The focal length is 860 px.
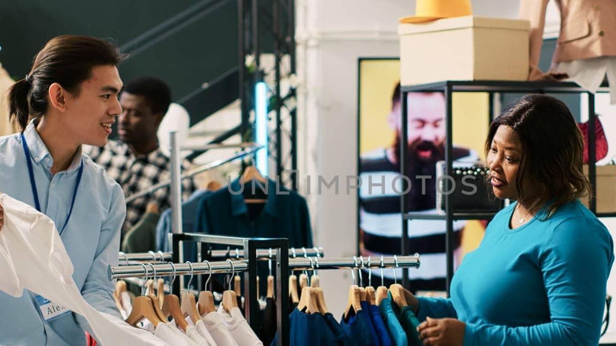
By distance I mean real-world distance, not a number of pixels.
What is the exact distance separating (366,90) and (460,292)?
415 centimetres

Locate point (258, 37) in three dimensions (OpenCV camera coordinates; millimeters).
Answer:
(-377, -1037, 6589)

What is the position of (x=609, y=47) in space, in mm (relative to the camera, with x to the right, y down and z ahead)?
(1343, -562, 3767)

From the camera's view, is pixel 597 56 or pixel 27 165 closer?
pixel 27 165

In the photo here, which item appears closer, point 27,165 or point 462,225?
point 27,165

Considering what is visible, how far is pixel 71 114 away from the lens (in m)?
2.20

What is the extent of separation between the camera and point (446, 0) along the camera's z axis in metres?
3.78

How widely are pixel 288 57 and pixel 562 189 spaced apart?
5.88 metres

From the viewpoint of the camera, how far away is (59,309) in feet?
7.00

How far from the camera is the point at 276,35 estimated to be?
6.81m

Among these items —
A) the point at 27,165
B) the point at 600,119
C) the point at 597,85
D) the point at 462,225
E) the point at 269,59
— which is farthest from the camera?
the point at 269,59

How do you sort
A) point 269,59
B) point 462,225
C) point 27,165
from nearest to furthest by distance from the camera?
point 27,165 → point 462,225 → point 269,59

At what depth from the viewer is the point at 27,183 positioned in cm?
218

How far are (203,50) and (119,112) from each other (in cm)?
774

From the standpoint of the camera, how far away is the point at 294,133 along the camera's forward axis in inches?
274

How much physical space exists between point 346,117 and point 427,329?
172 inches

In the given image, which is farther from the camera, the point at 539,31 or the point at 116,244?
the point at 539,31

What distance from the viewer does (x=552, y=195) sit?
2047 millimetres

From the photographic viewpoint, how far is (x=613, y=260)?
80.5 inches

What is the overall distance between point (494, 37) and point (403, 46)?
0.44m

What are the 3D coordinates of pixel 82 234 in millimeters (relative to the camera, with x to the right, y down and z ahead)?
(-577, 159, 2227)

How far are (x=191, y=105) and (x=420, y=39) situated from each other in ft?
15.1

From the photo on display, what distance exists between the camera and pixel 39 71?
2.22 meters
